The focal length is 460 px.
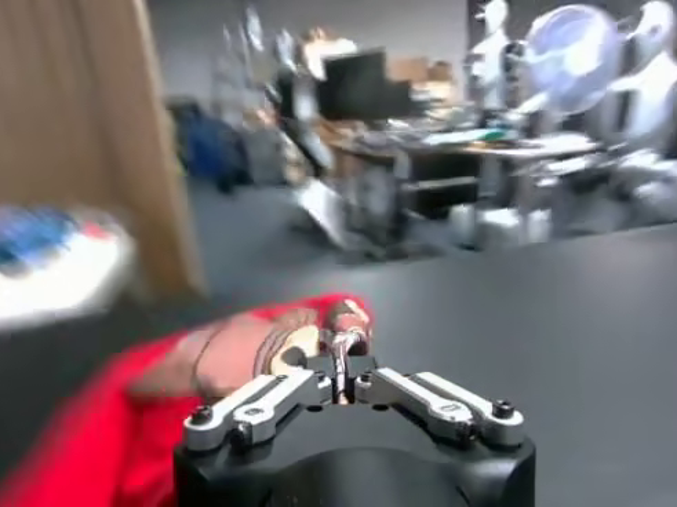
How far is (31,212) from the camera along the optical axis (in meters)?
1.213

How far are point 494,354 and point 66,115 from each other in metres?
1.277

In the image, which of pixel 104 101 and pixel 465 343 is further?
pixel 104 101

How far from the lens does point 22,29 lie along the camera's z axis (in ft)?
3.669

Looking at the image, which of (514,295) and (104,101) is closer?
(514,295)

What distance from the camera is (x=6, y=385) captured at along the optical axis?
0.553 m

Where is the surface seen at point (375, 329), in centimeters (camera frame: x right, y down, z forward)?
(4.1, 8.6, 51.2)

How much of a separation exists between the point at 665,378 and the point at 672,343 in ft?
0.174

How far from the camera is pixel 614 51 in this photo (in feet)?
4.981

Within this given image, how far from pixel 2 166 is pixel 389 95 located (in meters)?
1.601

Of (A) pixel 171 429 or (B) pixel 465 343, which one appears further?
(B) pixel 465 343

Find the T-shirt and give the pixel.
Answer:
(112, 429)

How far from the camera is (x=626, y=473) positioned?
27.9 cm

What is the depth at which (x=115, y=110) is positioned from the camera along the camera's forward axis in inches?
49.50

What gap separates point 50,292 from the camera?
0.781 m

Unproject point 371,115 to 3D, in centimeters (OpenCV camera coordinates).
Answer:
(16.0, -67.6, 222.3)

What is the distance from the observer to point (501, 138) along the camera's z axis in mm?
1780

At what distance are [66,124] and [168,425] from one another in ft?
3.714
